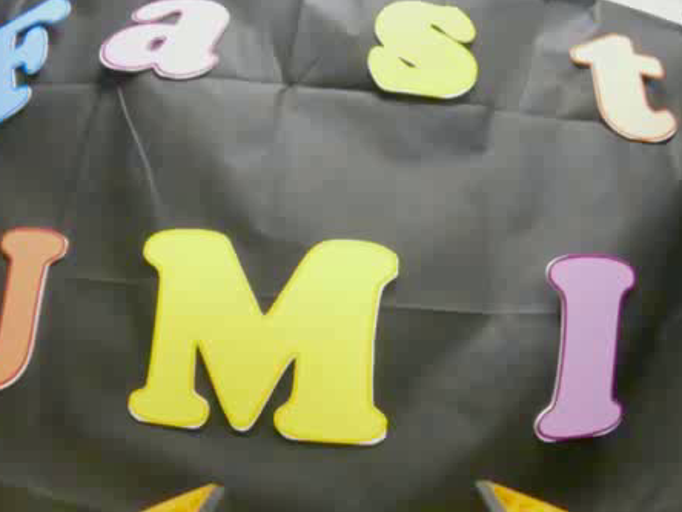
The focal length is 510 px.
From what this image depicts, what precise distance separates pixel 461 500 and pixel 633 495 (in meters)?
0.312

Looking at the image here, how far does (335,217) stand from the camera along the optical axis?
67.1cm

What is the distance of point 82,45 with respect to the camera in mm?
720

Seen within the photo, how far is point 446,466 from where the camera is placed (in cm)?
57.7

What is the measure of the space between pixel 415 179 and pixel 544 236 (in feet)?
0.707

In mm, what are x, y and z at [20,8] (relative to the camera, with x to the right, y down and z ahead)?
(-658, -595, 733)

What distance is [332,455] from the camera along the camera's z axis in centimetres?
57.9

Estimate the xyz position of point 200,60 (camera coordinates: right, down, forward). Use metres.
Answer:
(-0.231, -0.369, 0.735)

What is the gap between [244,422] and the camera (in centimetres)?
58.5

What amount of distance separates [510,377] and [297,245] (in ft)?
1.161

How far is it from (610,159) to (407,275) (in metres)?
0.440

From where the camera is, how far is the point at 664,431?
62.3cm

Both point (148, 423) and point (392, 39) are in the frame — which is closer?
point (148, 423)

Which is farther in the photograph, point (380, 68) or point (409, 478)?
point (380, 68)

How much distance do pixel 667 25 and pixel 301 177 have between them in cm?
98.7

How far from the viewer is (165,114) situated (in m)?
0.701

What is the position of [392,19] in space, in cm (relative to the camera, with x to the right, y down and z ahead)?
(8.9, -48.1, 78.5)

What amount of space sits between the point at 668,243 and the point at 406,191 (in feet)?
1.516

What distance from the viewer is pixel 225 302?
628mm

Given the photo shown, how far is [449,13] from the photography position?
0.801 meters

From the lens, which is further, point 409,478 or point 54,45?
point 54,45
